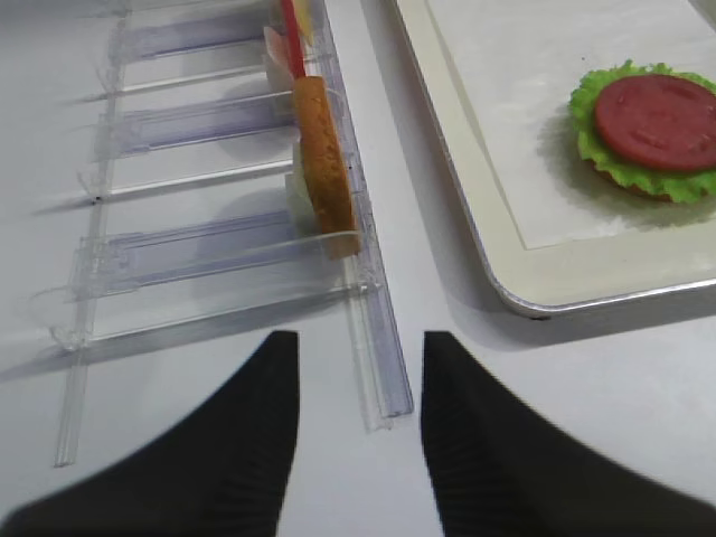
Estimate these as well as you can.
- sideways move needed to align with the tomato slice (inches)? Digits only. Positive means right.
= 7.1
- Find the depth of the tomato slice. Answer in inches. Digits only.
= 13.2
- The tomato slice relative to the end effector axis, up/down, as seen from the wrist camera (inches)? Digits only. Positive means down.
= -0.7
